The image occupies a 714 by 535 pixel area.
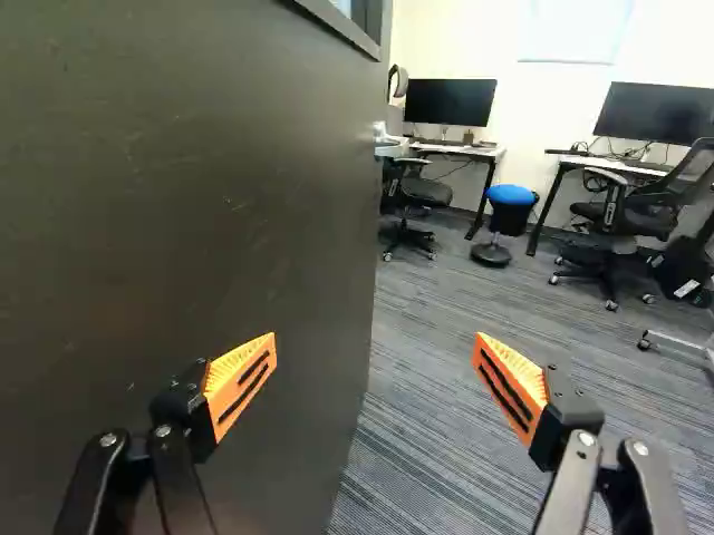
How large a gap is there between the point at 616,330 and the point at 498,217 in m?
1.053

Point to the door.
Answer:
(190, 223)

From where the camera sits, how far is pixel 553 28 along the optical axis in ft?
6.606

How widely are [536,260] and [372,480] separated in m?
2.178

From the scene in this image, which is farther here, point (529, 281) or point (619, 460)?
point (529, 281)

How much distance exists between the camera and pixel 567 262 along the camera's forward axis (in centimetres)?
224.5

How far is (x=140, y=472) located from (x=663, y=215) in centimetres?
239.7

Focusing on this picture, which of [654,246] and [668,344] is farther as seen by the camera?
[654,246]

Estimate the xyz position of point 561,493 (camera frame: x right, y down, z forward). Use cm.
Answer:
(6.3, 6.9, 8.4)

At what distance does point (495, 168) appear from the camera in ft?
8.847

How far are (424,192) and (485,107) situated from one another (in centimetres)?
109.6

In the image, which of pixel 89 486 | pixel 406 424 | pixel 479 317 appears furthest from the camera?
pixel 479 317

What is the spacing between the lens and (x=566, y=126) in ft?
7.430

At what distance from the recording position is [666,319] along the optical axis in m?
1.677

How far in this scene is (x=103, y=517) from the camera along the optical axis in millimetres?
77

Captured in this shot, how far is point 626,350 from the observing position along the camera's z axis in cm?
144.6

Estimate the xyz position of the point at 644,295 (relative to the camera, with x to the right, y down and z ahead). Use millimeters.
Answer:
(1960, 115, 1835)

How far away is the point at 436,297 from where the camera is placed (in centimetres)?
179.7
